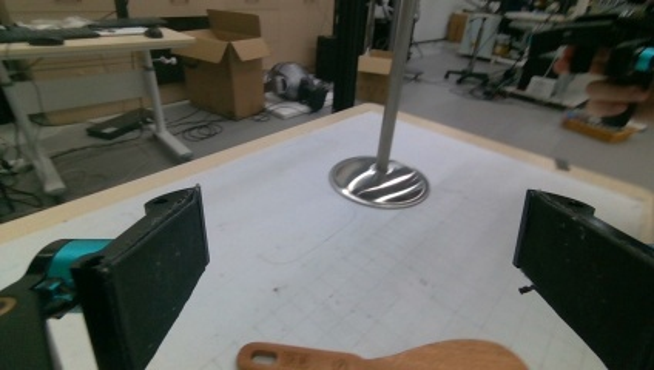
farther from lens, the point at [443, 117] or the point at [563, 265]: point at [443, 117]
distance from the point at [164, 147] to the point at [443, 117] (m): 2.06
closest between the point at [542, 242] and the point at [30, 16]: point at [542, 242]
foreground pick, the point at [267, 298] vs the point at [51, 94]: point at [267, 298]
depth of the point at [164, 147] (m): 1.93
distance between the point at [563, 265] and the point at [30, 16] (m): 2.55
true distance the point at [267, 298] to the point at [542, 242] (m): 0.27
